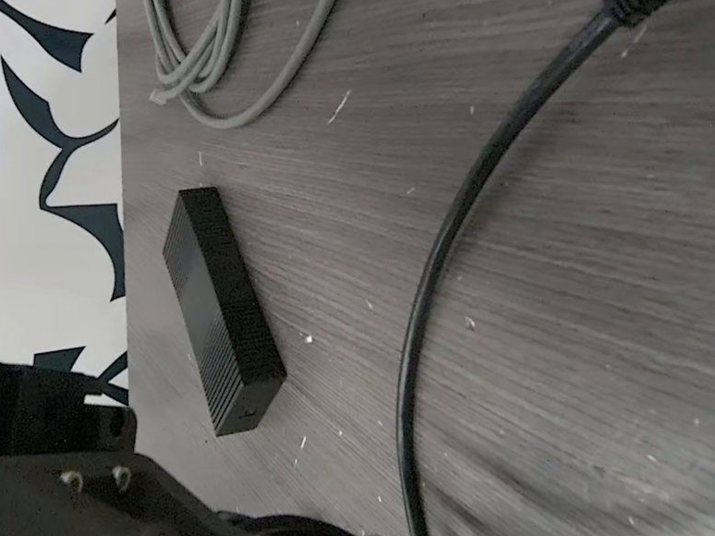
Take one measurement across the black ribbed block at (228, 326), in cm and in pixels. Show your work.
Physical size ~ 14.8 cm
Edge pixels: (189, 189), (256, 423)
Size in pixels = sqrt((256 - 189)**2 + (423 - 189)**2) = 243 px
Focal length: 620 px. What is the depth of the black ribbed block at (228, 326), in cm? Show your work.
Distance from the camera = focal length * physical size / size in pixels = 620 * 14.8 / 243 = 37.8 cm
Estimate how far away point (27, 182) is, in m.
0.72
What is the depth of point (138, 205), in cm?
62.9
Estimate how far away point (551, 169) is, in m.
0.19
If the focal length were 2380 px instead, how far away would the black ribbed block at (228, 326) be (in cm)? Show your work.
Distance from the camera = focal length * physical size / size in pixels = 2380 * 14.8 / 243 = 145.0 cm
